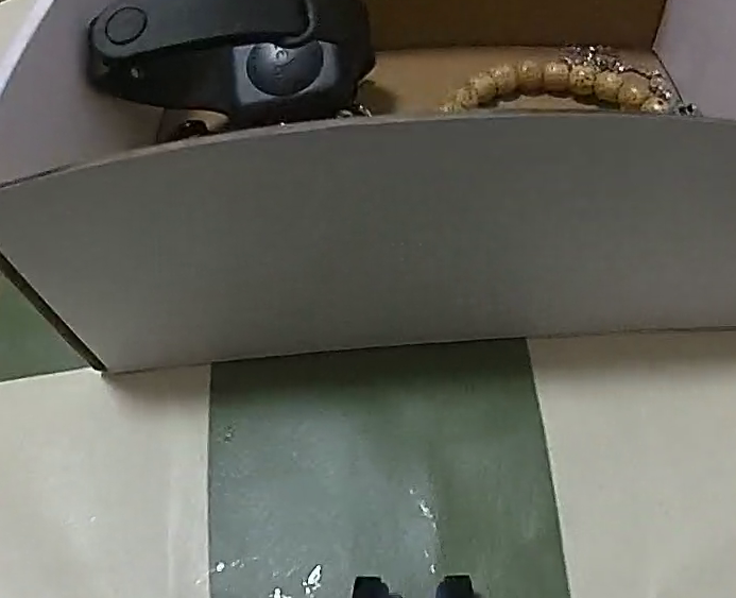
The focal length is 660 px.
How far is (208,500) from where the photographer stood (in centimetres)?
13.4

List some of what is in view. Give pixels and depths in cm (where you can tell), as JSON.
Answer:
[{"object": "beaded bracelet", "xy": [551, 83]}, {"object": "black watch", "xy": [233, 45], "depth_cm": 14.6}, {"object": "white cardboard box", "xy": [424, 236], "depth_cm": 11.6}, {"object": "checkered table", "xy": [84, 501], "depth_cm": 13.7}]

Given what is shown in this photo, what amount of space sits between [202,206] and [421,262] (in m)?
0.042

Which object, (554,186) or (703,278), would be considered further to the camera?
(703,278)

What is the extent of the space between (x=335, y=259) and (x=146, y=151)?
1.63 inches

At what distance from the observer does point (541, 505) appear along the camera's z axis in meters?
0.127

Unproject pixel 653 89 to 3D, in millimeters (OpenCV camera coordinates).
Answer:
(91, -72, 192)

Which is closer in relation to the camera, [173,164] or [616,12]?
[173,164]

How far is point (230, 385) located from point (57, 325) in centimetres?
4.3

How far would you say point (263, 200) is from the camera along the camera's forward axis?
4.16 inches

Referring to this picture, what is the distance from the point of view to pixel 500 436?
0.137 metres

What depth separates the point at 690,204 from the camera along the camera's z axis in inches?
4.22

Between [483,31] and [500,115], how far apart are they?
0.425 feet

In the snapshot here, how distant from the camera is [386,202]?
0.352ft

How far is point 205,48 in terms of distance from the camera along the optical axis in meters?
0.145

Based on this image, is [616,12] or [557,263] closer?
[557,263]

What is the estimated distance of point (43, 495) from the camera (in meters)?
0.139

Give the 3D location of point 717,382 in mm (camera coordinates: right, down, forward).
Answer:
(83, 17, 139)
